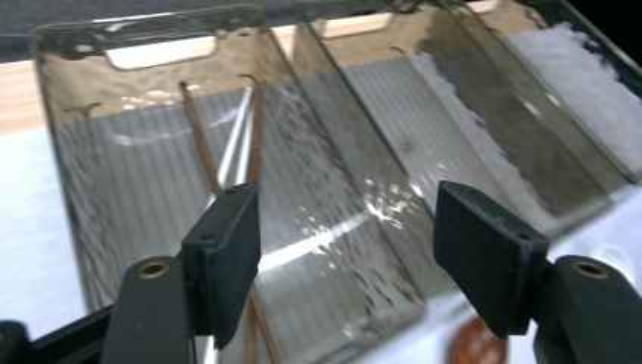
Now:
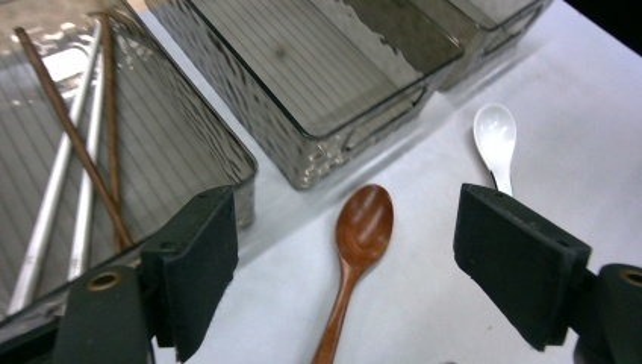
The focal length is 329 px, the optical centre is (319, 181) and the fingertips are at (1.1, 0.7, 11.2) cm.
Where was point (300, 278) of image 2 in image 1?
out of view
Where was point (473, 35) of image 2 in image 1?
[618, 186]
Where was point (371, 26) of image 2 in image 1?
[500, 143]
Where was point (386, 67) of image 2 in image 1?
[505, 182]
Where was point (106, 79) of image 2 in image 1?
[253, 143]
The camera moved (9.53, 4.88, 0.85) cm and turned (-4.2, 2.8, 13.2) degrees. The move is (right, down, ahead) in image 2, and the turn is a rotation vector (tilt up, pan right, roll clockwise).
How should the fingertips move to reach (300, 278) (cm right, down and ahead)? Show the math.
In image 1: out of view, so can't triangulate
Depth by eye: about 22.9 cm
Right of the camera = (x - centre x) * depth / focal length = (300 - 319) * 22.9 / 329 = -1.3 cm
Down from the camera = (y - centre y) * depth / focal length = (278 - 181) * 22.9 / 329 = 6.8 cm
Offset = (right, down, depth) - fingertips = (-1.3, 6.8, 22.9) - (1.1, 0.7, 11.2) = (-2.4, 6.1, 11.7) cm
If I closed now, would that point be between the fingertips? no
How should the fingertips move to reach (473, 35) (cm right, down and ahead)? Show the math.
In image 1: (618, 186)
Lens distortion: small
With the camera's turn undone = (618, 186) rotated by (4.2, -2.8, -13.2) degrees = (583, 98)
Shift in x = 583 - 473 = 110 px
Pixels from centre = 583 - 319 = 264 px
Depth = (focal length * move right - pixels from centre * move ahead) / shift = (329 * 9.53 - 264 * 0.85) / 110 = (3135.37 - 224.4) / 110 = 2910.97 / 110 = 26.5 cm
Right of the camera: about 12.5 cm
Down from the camera: about -11.9 cm
Offset = (right, down, depth) - fingertips = (12.5, -11.9, 26.5) - (1.1, 0.7, 11.2) = (11.4, -12.6, 15.3) cm
If I closed now, would that point be between the fingertips? no
